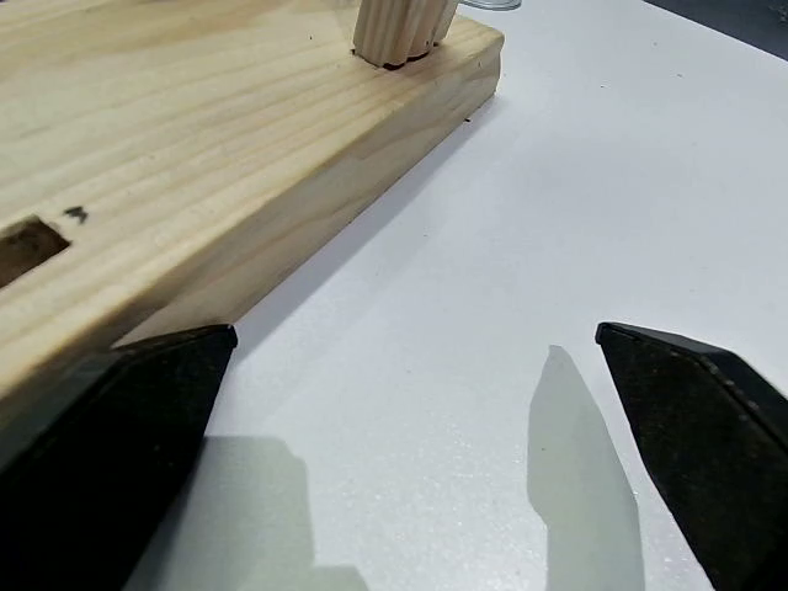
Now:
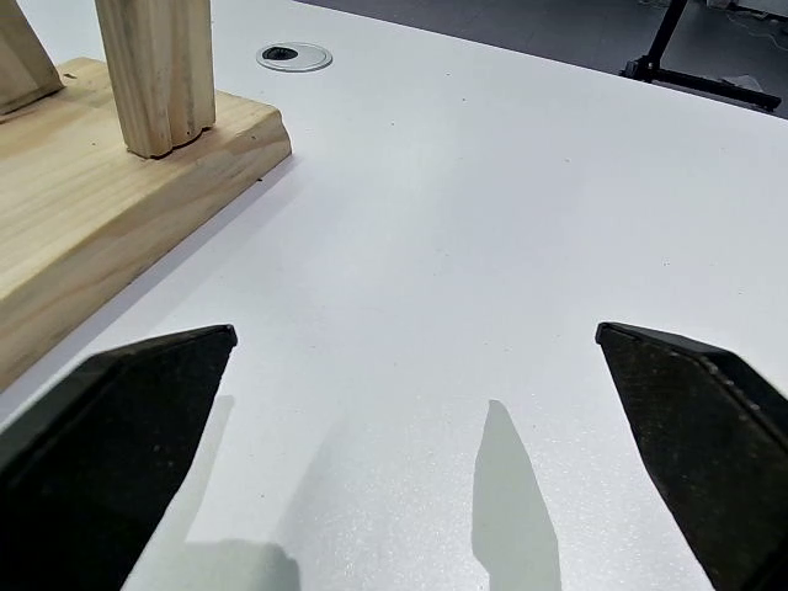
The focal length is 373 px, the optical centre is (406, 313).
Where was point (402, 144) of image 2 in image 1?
[627, 108]
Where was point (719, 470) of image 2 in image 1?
on the gripper
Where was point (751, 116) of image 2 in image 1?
out of view
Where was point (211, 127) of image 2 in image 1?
[439, 43]
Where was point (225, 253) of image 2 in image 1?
[442, 201]
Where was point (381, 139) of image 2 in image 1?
[601, 98]
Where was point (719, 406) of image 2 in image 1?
on the gripper
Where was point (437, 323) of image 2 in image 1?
hidden
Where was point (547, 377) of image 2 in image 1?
out of view
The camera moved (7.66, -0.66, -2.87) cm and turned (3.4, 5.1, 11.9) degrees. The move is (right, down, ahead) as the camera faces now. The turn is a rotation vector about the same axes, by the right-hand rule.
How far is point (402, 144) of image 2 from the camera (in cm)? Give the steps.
Same point in image 1: (627, 108)
Lens distortion: small
Corrected for the turn = (627, 108) rotated by (-3.4, -5.1, -11.9) degrees = (538, 109)
Parallax in x = 538 − 402 = 136 px
Pixels from centre = 538 − 406 = 132 px
Depth = (focal length × move right − pixels from centre × move ahead) ÷ parallax = (373 × 7.66 − 132 × (-2.87)) ÷ 136 = (2857.18 − (-378.84)) ÷ 136 = 3236.02 ÷ 136 = 23.8 cm
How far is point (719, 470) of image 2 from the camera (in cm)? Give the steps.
Same point in image 1: it moves with the camera, so can't triangulate
Estimated depth ≈ 6.0 cm
